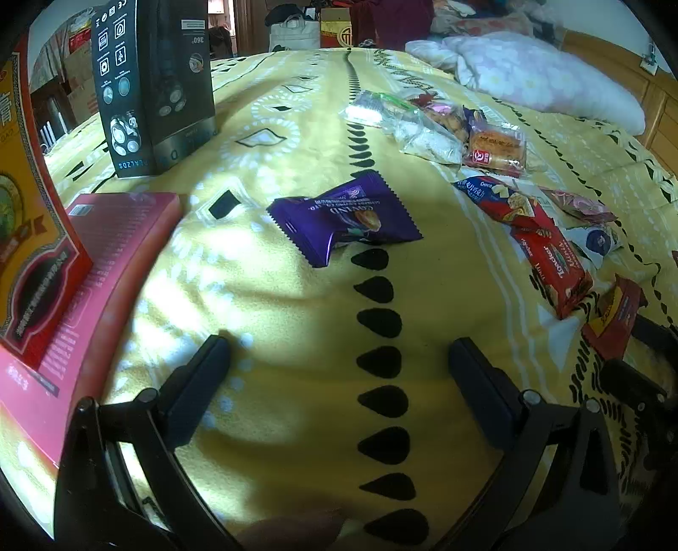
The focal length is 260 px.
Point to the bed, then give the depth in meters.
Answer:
[297, 322], 0.108 meters

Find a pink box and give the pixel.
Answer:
[106,263]

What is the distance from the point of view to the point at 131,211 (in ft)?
0.445

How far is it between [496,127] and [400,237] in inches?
8.53

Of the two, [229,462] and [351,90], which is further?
[351,90]

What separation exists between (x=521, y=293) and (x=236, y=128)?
0.292 meters

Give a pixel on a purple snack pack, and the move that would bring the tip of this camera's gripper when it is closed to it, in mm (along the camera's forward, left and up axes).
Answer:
[345, 221], offset (-2, -6, 59)

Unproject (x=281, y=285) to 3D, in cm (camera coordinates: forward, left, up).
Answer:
(12.0, 2.5, -0.7)

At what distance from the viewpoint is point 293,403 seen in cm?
8.7

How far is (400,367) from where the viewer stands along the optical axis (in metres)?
0.097

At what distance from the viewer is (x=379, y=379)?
9.4 cm

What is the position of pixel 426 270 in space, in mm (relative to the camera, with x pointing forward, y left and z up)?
(129, -48, 0)

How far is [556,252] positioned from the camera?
4.70 inches

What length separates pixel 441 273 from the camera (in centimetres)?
12.8

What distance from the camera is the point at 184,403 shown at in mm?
64

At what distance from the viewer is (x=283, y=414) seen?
84 millimetres

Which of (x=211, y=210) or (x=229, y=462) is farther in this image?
(x=211, y=210)

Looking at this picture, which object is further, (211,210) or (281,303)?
(211,210)

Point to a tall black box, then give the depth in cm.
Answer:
(157, 85), 13.1 cm

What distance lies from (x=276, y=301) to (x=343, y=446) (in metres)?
0.068

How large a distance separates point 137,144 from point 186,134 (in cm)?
4.8
